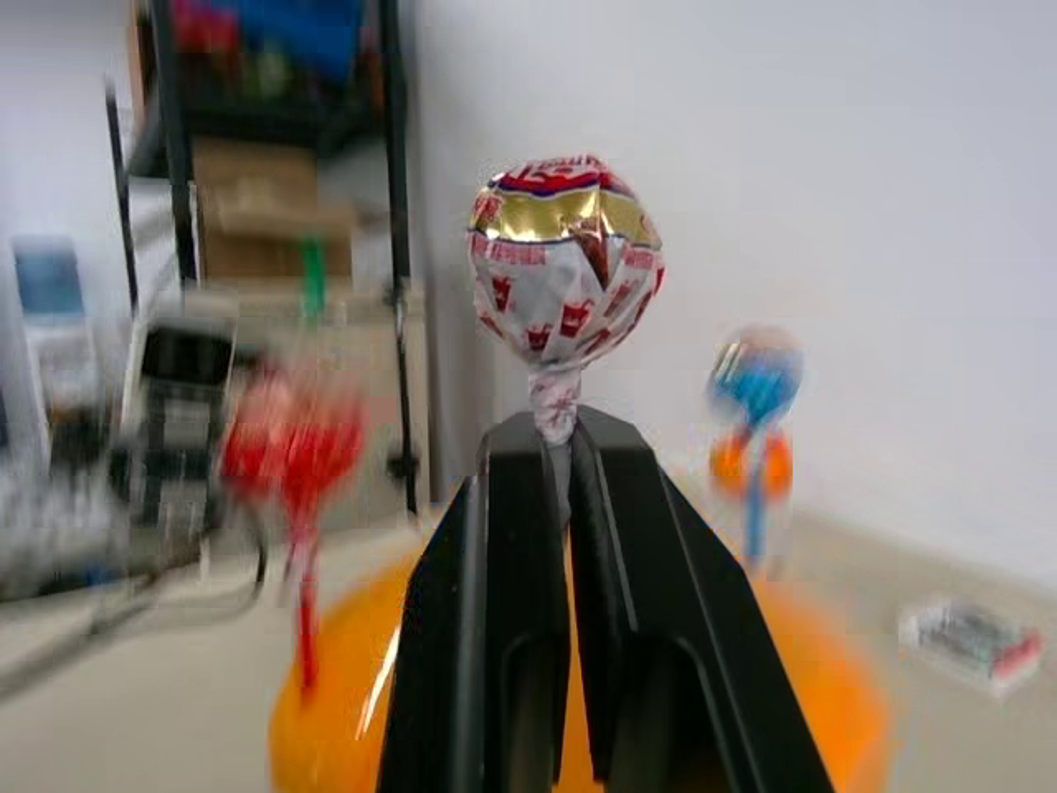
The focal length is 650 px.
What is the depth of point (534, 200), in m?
0.087
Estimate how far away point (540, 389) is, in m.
0.089
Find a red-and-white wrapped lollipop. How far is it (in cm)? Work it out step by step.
Location: (562, 273)
Endpoints: (490, 329), (657, 236)
Size in the image = √((657 − 490)² + (329 − 236)²) = 191 px
Physical size ≈ 2.6 cm
Depth = focal length × physical size / size in the image = 650 × 2.6 / 191 = 8.8 cm
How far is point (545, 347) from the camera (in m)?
0.086
